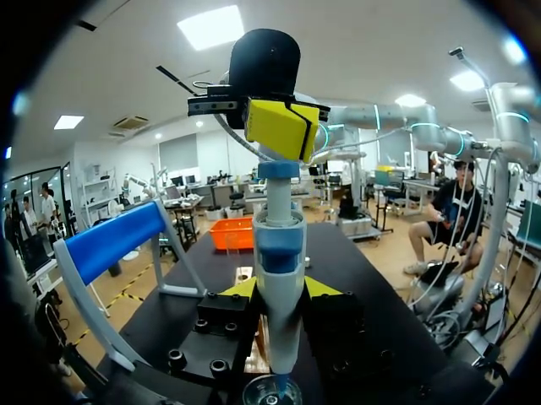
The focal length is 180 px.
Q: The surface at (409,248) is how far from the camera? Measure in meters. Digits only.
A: 1.929
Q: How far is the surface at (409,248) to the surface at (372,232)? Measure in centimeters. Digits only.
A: 61.8
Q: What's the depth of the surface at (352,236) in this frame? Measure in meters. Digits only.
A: 2.269
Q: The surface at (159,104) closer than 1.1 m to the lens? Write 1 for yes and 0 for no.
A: 0
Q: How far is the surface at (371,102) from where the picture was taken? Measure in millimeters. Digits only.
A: 3398
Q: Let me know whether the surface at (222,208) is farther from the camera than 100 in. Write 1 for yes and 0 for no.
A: 1
